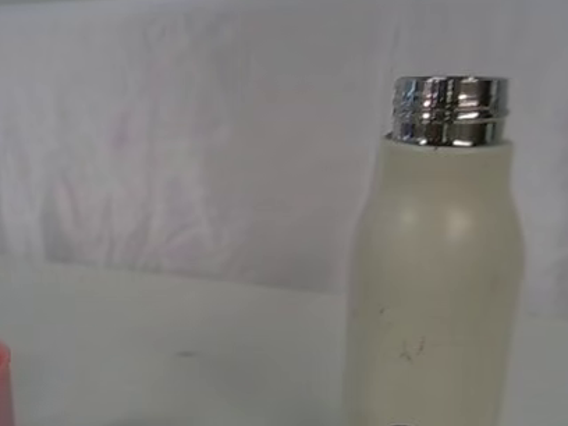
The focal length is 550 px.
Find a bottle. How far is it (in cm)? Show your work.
Location: (437, 256)
Edge pixels: (348, 313), (510, 333)
Size in the image = sqrt((510 - 348)**2 + (333 - 313)**2) = 163 px
Actual size ~ 6.0 cm
Depth = focal length * actual size / size in the image = 550 * 6.0 / 163 = 20.2 cm
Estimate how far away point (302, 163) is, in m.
0.606
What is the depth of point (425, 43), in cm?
53.2
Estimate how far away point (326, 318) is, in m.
0.528
